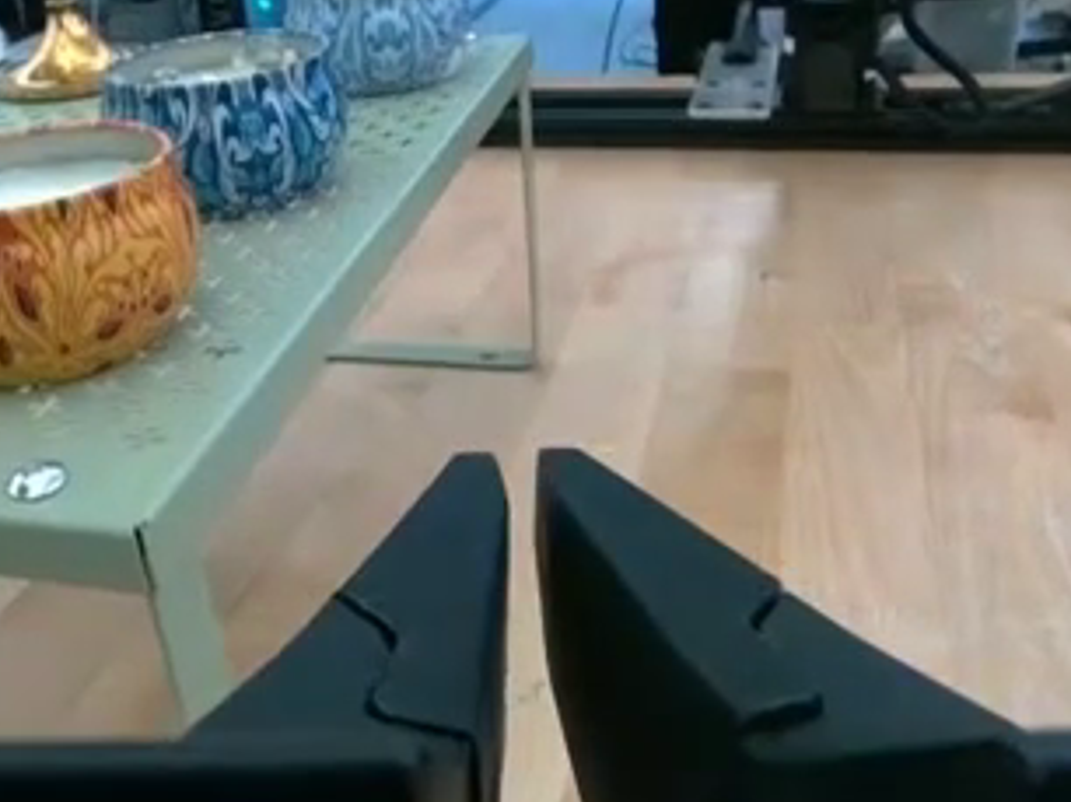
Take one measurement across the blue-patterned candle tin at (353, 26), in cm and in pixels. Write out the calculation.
True span ≈ 5.8 cm
Edges: (288, 26), (467, 26)
Span in the image = 467 - 288 = 179 px
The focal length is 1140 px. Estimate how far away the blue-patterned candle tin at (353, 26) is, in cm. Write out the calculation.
Distance from the camera = focal length × true span / span in the image = 1140 × 5.8 / 179 = 36.9 cm
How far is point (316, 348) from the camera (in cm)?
22.8
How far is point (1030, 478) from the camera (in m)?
0.374
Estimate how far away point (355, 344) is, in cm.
51.0
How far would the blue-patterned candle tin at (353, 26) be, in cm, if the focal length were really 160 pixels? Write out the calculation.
Distance from the camera = focal length × true span / span in the image = 160 × 5.8 / 179 = 5.2 cm
